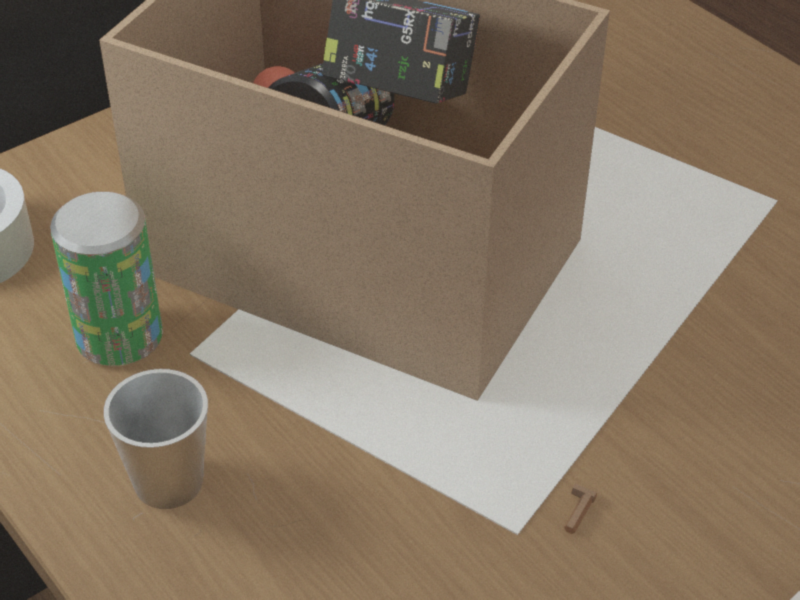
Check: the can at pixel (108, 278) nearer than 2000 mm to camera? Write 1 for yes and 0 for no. 1
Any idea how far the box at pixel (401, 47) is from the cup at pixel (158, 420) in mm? 311 mm
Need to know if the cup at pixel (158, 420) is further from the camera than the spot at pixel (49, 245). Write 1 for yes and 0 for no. 0
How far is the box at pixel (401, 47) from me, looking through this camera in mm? 1001 mm
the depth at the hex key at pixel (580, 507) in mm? 969 mm
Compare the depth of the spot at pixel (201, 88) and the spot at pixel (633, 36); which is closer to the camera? The spot at pixel (201, 88)
